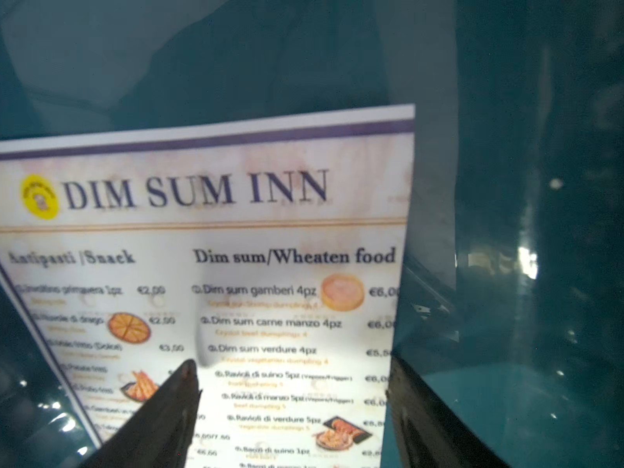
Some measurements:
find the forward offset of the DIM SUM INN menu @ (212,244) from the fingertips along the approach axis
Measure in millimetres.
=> Roughly 6 millimetres.
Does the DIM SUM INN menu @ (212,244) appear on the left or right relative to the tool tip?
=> Confirmed: left.
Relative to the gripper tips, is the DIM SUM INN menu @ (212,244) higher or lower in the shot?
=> In the shot, the DIM SUM INN menu @ (212,244) appears higher than the gripper tips.
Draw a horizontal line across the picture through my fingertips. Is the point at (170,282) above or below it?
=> The point at (170,282) appears above the fingertips in the picture.
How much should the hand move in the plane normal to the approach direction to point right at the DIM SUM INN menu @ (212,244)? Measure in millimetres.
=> The gripper should go 25 millimetres left and 48 millimetres up.
